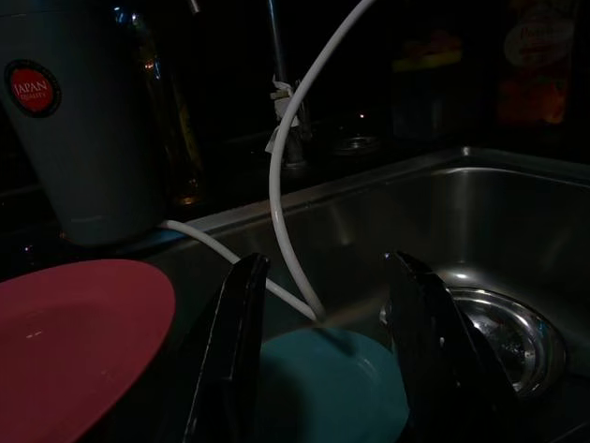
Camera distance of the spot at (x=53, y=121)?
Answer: roughly 0.333 m
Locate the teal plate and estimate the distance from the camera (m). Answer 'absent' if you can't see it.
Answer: (x=324, y=392), 0.434 m
